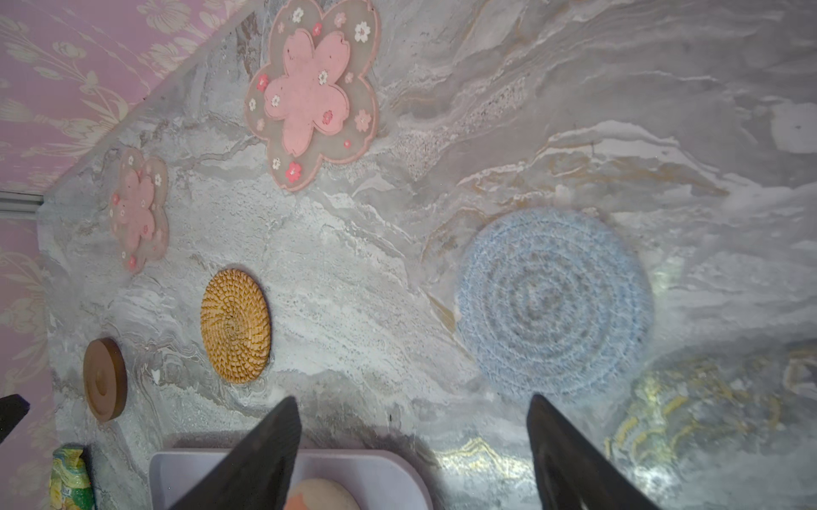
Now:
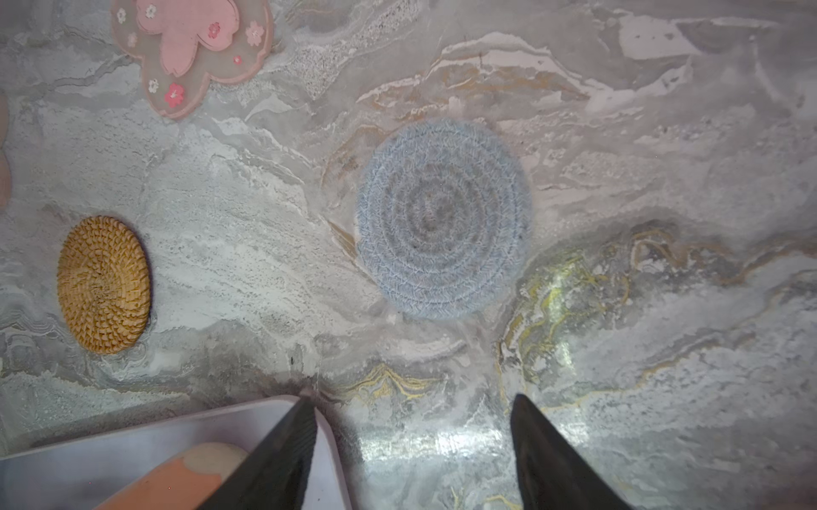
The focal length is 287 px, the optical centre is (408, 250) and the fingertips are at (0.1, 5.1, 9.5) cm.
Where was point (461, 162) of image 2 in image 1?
[571, 255]
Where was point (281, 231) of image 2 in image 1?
[383, 299]
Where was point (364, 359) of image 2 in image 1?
[461, 430]
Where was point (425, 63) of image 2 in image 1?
[530, 150]
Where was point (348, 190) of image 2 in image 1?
[448, 268]
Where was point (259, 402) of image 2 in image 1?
[364, 454]
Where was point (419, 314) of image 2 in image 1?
[521, 400]
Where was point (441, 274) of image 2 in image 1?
[545, 364]
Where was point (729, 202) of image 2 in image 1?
out of view
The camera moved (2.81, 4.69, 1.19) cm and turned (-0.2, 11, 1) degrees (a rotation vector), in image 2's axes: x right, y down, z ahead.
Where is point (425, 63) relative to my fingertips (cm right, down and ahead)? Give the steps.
In image 1: (530, 150)
Lens distortion: small
Without the rotation = (530, 150) rotated by (0.2, -11, -1) degrees = (468, 153)
Shift in y = 153 - 63 = 90 px
Pixels from centre = 153 - 250 = -97 px
Depth = (focal length × move down - pixels from centre × move ahead) / shift = (287 × 4.69 - (-97) × 1.19) / 90 = (1346.03 - (-115.43)) / 90 = 1461.46 / 90 = 16.2 cm
Right of the camera ≈ 1.0 cm
Down from the camera ≈ -9.8 cm
Offset = (right, down, depth) - fingertips = (1.0, -9.8, 16.2) - (0.1, 5.1, 9.5) = (0.9, -14.9, 6.7) cm
If I closed now, would that point be between the fingertips? no
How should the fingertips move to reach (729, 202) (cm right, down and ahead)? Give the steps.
In image 1: out of view, so can't triangulate
Depth ≈ 13.6 cm
Right of the camera ≈ 15.3 cm
Down from the camera ≈ -2.1 cm
Offset = (right, down, depth) - fingertips = (15.3, -2.1, 13.6) - (0.1, 5.1, 9.5) = (15.2, -7.2, 4.1) cm
If I closed now, would that point be between the fingertips? no
